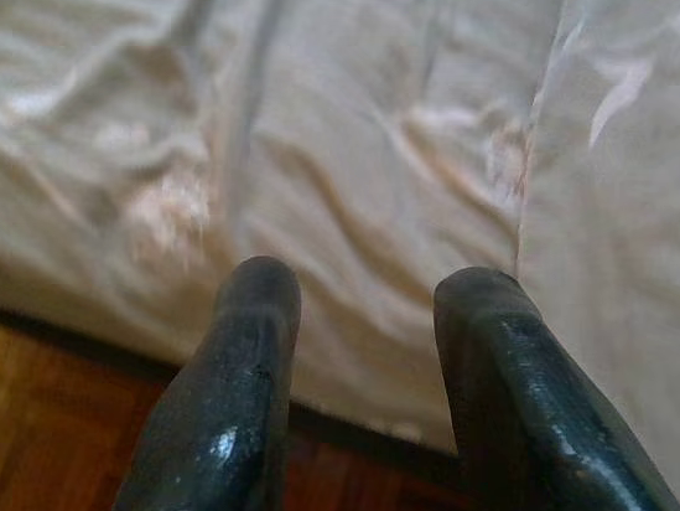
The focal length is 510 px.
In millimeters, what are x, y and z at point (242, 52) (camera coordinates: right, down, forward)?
(-65, -134, 332)

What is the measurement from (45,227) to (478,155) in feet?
0.89

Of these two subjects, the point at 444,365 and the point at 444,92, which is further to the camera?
the point at 444,92

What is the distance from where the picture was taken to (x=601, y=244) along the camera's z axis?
23.3 cm

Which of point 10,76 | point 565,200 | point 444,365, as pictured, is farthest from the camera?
point 10,76

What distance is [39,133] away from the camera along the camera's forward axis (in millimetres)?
298

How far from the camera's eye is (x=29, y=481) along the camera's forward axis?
24.03 inches

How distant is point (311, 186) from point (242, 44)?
112 millimetres

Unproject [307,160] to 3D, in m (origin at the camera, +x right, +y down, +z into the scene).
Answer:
(-0.021, -0.059, 0.315)

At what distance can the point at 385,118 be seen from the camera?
333 millimetres

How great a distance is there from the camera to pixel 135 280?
297mm

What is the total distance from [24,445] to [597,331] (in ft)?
2.25

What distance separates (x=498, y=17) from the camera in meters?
0.38

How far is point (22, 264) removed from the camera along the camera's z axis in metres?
0.29

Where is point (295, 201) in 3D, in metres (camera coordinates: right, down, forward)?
(-0.028, -0.033, 0.307)

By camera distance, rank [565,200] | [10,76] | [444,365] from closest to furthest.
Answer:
1. [444,365]
2. [565,200]
3. [10,76]

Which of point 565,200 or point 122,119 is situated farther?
point 122,119

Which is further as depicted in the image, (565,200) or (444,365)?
(565,200)

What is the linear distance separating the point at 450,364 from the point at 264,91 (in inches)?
10.70

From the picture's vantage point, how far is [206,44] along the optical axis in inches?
12.99

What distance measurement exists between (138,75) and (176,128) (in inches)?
1.73

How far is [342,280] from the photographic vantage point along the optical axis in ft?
0.99

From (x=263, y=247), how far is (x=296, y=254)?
0.067 feet
